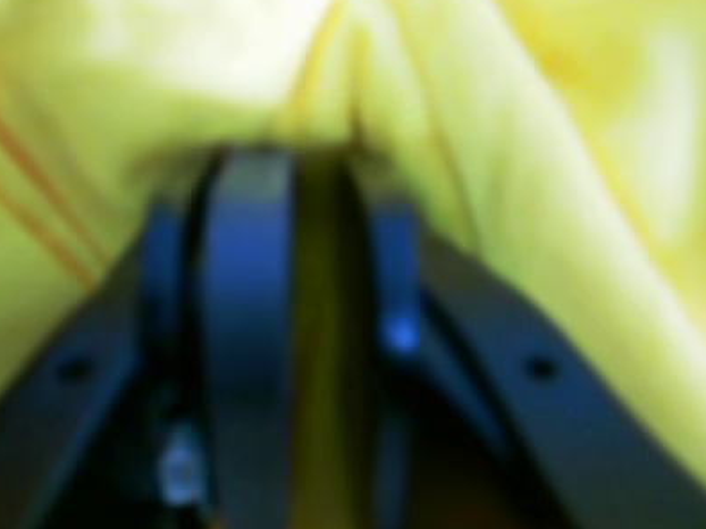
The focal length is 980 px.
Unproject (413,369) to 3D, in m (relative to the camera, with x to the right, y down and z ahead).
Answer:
(0.005, 0.009, 0.083)

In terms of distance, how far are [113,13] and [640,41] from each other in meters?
0.056

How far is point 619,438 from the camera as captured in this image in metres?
0.071

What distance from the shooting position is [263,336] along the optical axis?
8.8cm

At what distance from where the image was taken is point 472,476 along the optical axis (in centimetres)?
7.8

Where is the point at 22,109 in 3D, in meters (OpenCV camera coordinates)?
(-0.037, -0.017, 0.107)

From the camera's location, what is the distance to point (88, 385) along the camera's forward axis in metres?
0.076

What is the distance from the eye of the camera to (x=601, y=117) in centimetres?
10.6

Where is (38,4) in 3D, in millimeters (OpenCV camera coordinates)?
(-34, -28, 105)

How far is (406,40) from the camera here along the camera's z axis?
0.106m

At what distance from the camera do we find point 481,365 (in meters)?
0.079

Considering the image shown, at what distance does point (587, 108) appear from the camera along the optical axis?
10.6cm

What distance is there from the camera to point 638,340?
0.105 metres
